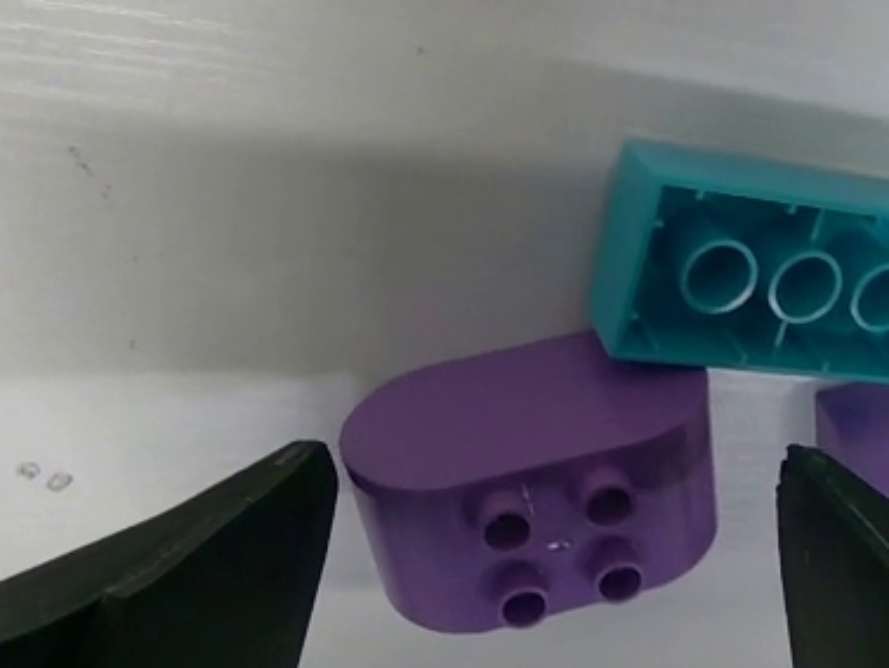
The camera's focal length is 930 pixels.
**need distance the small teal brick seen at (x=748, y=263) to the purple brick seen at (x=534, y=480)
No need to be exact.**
~5 centimeters

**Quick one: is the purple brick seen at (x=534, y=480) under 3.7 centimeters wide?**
nope

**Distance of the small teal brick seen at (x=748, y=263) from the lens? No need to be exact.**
~15 centimeters

